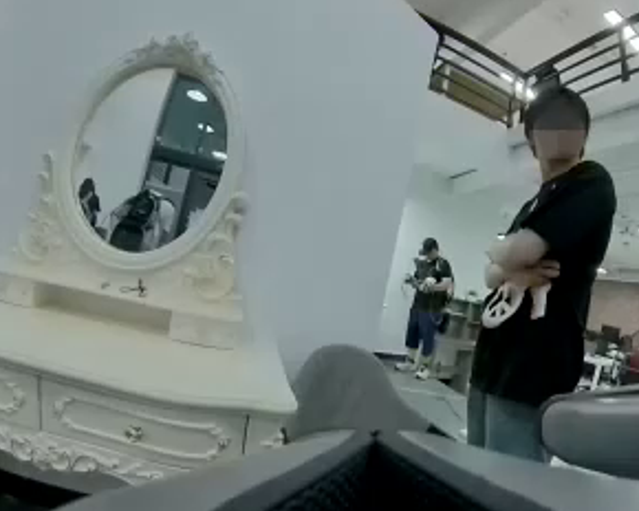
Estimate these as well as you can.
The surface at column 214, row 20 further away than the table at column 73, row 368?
Yes.

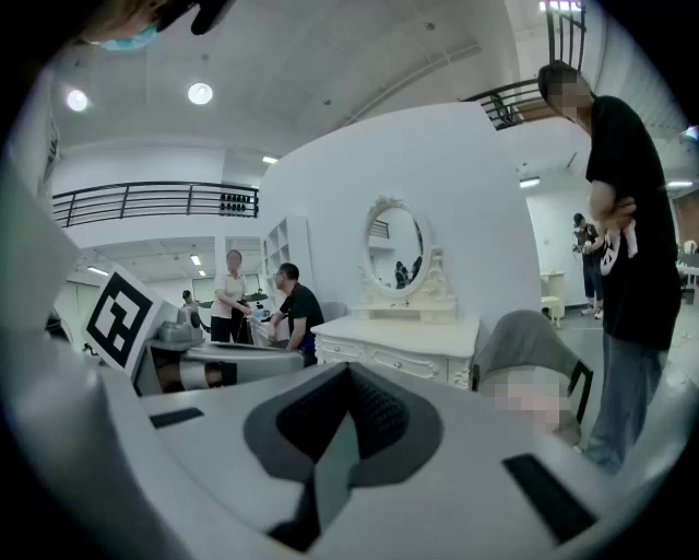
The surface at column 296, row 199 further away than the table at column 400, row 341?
Yes.

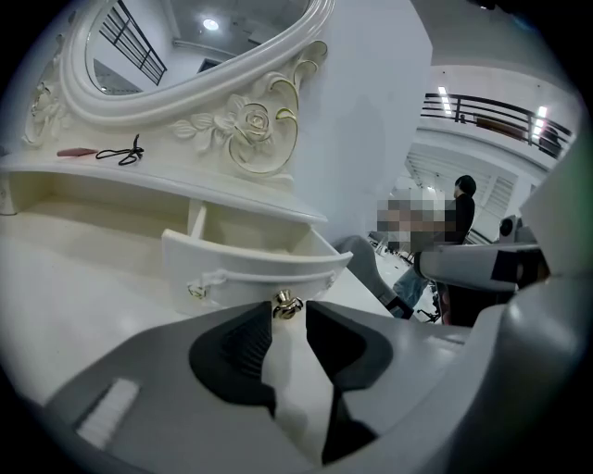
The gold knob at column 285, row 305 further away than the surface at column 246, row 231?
No.

